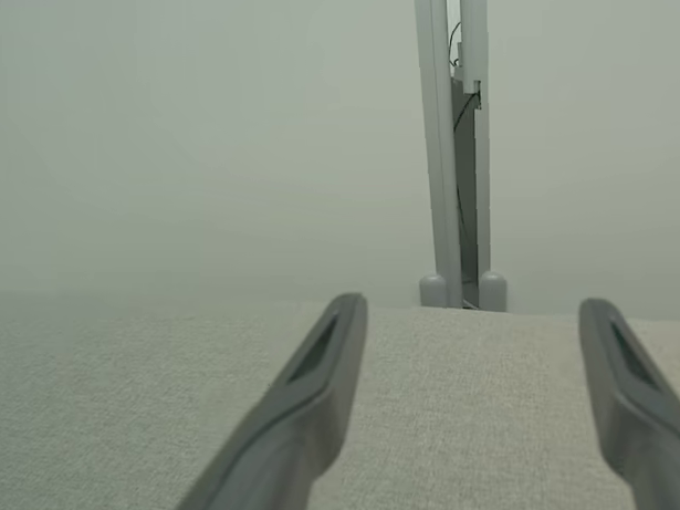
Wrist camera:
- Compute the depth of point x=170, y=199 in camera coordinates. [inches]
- 34.3 inches
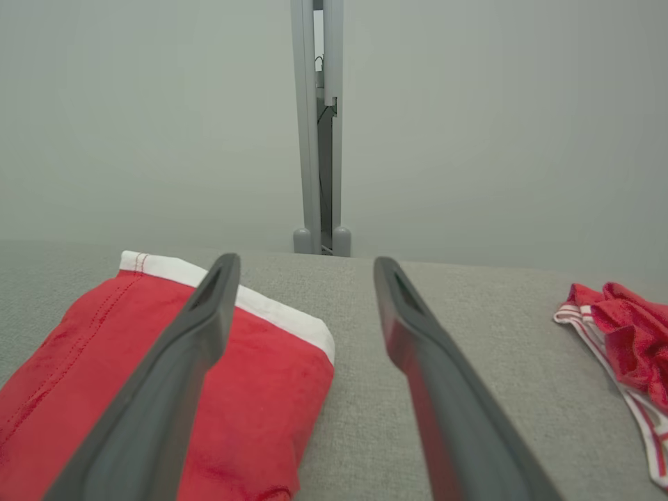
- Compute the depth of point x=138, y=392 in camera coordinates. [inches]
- 2.4 inches
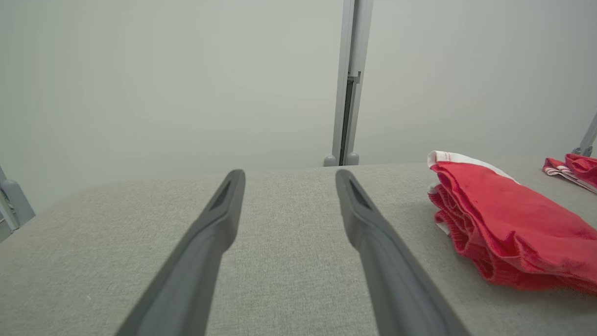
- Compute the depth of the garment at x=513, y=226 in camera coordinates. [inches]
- 8.0 inches
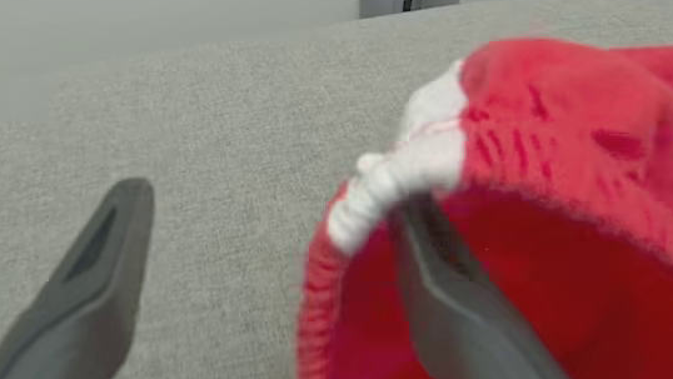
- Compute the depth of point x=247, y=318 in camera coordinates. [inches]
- 7.3 inches
